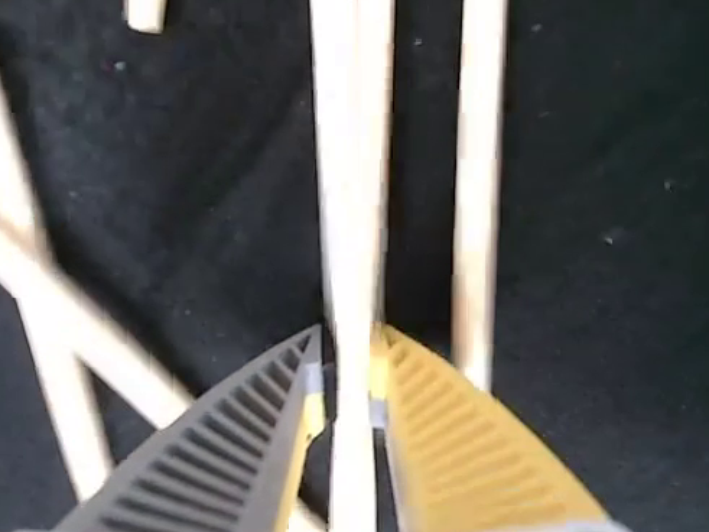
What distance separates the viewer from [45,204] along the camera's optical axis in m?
0.125

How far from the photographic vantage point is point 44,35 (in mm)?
112

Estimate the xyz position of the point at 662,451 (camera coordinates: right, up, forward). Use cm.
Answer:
(6.4, -3.8, 13.7)

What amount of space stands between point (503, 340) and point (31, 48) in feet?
0.330

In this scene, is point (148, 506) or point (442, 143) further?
point (442, 143)

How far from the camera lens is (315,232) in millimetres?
123

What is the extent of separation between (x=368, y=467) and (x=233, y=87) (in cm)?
8.1

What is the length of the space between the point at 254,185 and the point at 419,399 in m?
0.048

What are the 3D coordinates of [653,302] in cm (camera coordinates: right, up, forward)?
(5.6, -0.7, 12.3)

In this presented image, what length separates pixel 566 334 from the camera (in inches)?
5.02

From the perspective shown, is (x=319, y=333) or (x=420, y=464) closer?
(x=420, y=464)

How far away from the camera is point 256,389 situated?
11.0 cm

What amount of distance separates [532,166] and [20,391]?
0.376 ft

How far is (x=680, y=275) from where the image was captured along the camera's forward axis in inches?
4.74

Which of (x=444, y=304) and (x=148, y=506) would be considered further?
(x=444, y=304)

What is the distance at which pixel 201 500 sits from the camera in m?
0.084

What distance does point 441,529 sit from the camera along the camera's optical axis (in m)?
0.084

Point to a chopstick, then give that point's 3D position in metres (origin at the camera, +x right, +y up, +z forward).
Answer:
[338, 164], at (-0.003, 0.018, 0.117)
